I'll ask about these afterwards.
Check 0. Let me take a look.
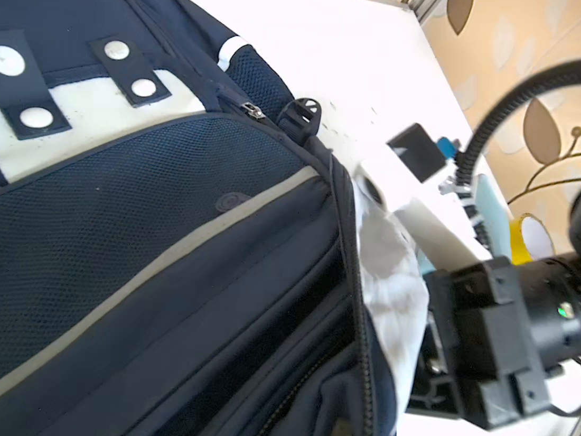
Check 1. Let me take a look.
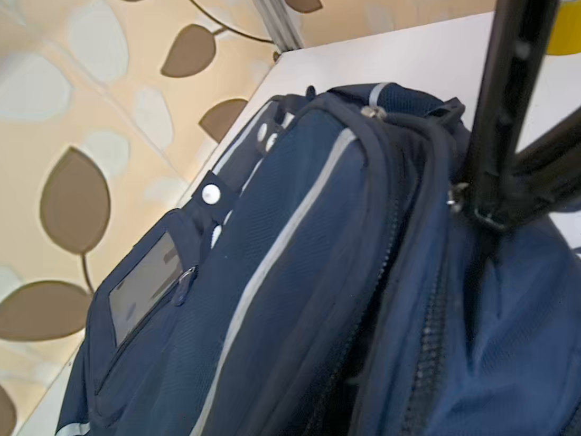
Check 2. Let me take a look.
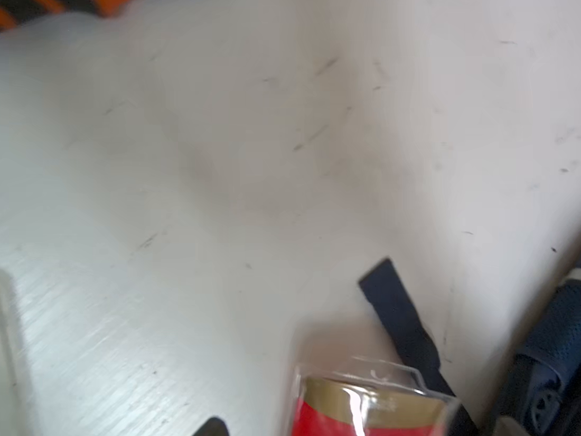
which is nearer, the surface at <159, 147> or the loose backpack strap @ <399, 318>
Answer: The surface at <159, 147>.
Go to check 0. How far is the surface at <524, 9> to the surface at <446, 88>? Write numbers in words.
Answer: Seventeen centimetres.
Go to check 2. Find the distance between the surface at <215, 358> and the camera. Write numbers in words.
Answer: Nineteen centimetres.
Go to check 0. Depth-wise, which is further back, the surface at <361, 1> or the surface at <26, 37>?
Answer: The surface at <361, 1>.
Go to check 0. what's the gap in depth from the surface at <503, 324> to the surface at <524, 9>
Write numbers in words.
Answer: Forty-two centimetres.
